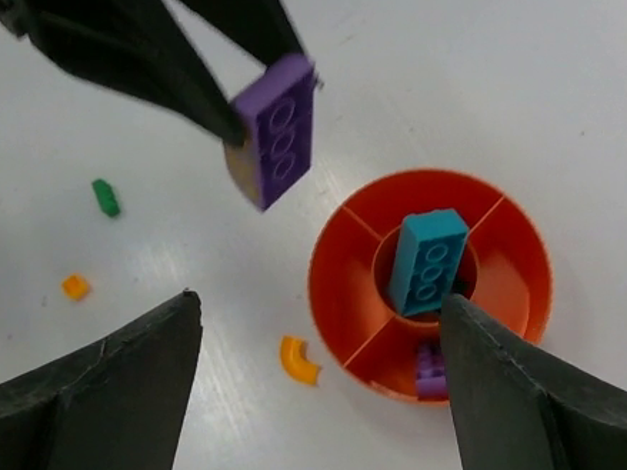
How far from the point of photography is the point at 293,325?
17.53 inches

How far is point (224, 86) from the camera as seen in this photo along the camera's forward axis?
0.53 meters

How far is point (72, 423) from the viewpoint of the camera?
82mm

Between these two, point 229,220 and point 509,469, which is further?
point 229,220

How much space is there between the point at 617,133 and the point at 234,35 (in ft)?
1.19

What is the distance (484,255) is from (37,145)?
1.404 ft

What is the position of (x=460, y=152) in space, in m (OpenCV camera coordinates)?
(0.124, -0.069, 0.467)

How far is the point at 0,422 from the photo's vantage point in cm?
6.9

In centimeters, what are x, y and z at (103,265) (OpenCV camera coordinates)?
(-18.1, 2.6, 49.3)

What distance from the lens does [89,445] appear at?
87mm

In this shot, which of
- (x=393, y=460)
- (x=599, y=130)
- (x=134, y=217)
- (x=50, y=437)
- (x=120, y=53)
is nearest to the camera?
(x=50, y=437)

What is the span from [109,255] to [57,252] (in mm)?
50

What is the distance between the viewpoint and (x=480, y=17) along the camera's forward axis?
1.661 feet

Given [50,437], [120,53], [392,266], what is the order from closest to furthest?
[50,437] < [120,53] < [392,266]

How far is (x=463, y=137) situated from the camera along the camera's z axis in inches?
18.51

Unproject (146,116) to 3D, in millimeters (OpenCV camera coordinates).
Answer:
(-157, -112, 537)

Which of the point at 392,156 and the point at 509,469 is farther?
the point at 392,156

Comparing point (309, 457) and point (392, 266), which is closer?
point (392, 266)

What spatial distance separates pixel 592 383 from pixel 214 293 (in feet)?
1.32

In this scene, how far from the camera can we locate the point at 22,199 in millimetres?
532

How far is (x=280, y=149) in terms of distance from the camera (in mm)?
209

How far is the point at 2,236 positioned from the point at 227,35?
40.0 centimetres

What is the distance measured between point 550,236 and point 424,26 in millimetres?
226
